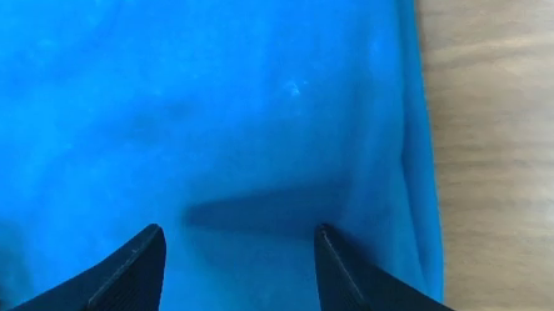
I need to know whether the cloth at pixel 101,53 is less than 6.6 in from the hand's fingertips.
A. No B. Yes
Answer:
B
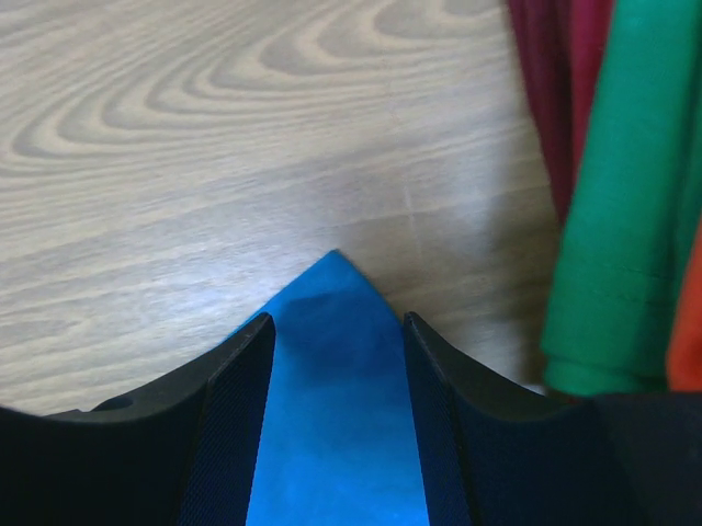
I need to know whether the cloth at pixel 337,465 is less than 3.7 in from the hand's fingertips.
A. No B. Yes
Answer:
B
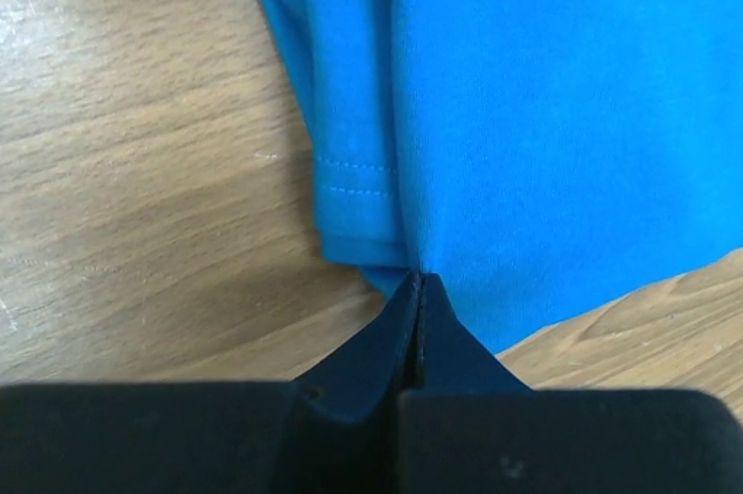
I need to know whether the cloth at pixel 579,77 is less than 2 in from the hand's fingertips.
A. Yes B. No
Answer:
B
